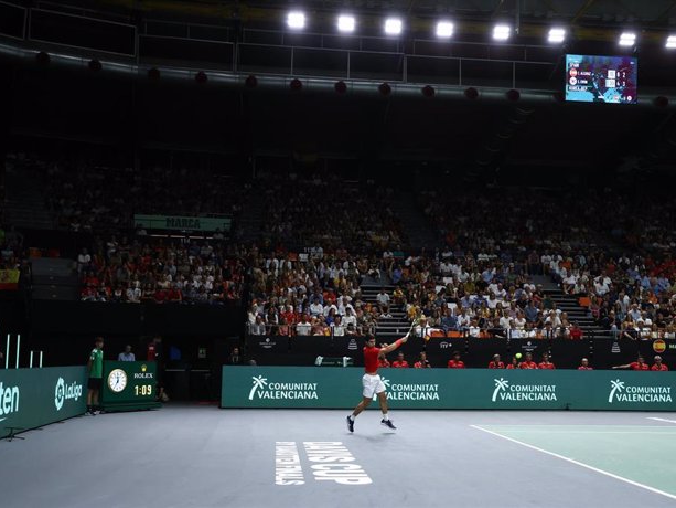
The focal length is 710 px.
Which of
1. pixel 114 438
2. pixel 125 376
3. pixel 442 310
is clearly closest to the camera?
pixel 114 438

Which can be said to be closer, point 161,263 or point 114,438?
point 114,438

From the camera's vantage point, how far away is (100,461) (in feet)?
34.9

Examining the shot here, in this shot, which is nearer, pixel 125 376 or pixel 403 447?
pixel 403 447

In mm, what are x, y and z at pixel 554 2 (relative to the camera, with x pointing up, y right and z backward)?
(10413, 8971, -29642)

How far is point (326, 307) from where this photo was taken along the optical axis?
1022 inches

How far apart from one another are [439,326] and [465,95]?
11.4m

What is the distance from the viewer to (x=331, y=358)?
2320 cm

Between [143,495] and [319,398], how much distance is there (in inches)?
529

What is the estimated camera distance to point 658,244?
35613 millimetres

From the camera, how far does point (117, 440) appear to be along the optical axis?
1313 centimetres

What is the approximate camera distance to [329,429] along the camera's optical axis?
50.4 ft

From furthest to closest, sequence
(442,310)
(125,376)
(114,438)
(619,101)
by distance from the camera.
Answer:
(619,101), (442,310), (125,376), (114,438)

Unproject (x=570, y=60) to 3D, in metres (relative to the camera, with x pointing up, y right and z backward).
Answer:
(8.41, 10.11, -31.04)

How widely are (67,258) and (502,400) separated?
17605 millimetres

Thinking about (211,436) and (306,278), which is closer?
(211,436)

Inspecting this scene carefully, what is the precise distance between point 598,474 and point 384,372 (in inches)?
456

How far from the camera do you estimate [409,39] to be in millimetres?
32242

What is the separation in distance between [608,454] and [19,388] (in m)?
10.8

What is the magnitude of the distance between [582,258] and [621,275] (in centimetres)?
191

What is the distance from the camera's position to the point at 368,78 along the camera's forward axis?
107 ft

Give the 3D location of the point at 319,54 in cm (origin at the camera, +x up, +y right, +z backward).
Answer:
(933, -88, -3340)

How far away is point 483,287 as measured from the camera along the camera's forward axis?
2907cm
